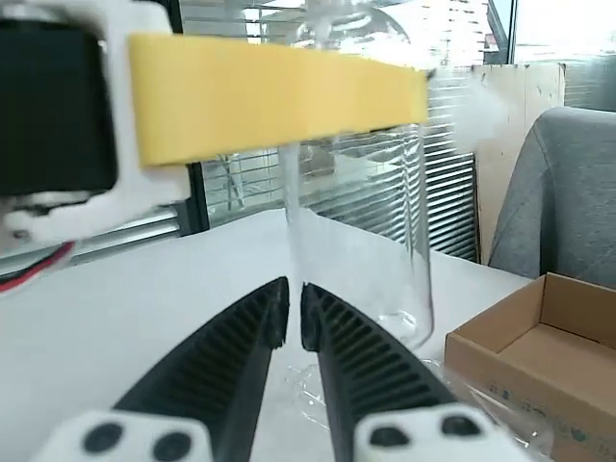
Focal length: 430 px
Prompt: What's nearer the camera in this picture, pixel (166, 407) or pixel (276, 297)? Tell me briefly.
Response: Pixel (166, 407) is nearer the lens.

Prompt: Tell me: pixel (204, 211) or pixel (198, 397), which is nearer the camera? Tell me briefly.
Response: That would be pixel (198, 397).

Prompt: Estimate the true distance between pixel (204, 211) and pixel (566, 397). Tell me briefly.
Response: I'd say 0.677 m.

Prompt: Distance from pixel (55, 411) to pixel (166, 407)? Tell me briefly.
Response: Around 0.344 m.

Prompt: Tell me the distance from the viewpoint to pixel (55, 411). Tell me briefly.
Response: It's about 0.352 m away.

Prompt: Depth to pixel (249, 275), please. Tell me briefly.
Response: Its depth is about 0.604 m.

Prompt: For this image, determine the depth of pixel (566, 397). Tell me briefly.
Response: 0.272 m.

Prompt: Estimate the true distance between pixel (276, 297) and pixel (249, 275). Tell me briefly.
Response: That's roughly 0.483 m.

